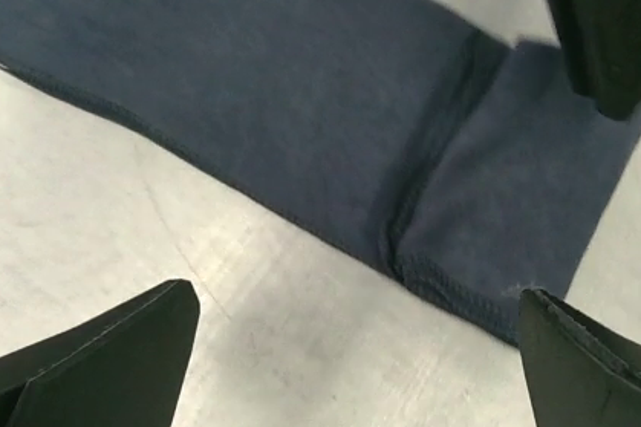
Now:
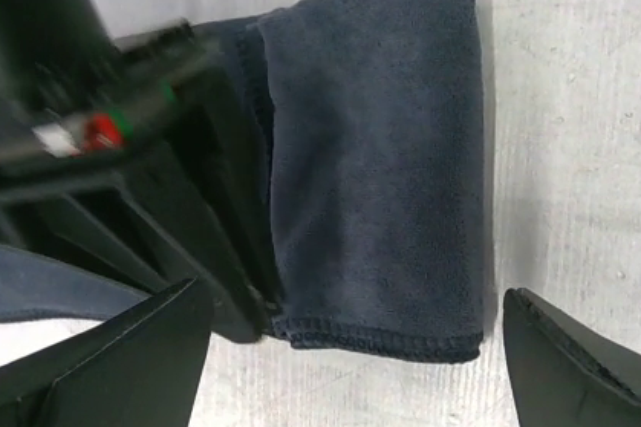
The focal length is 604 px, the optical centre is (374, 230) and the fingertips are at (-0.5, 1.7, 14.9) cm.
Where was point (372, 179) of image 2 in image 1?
[527, 194]
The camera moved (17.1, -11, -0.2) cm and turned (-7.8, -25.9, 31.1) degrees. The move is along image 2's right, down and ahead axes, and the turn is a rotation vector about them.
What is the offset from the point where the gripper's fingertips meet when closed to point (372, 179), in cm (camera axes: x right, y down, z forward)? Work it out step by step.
Same point in image 1: (527, 194)
Lens distortion: small
With the camera's turn undone = (527, 194) rotated by (7.8, 25.9, -31.1) degrees = (793, -89)
Disparity in x = 793 − 372 = 421 px
Pixels from centre = 793 − 374 = 419 px
Depth = (focal length × move right − pixels from centre × move ahead) ÷ disparity = (604 × 17.1 − 419 × (-0.2)) ÷ 421 = (10328.4 − (-83.8)) ÷ 421 = 10412.2 ÷ 421 = 24.7 cm
Right of the camera = (x − centre x) × depth ÷ focal length = (372 − 374) × 24.7 ÷ 604 = -0.1 cm
Down from the camera = (y − centre y) × depth ÷ focal length = (179 − 230) × 24.7 ÷ 604 = -2.1 cm
From the fingertips = (right, down, depth) − fingertips = (-0.1, -2.1, 24.7) − (-0.5, 1.7, 14.9) = (0.4, -3.8, 9.8) cm
Between the fingers? no
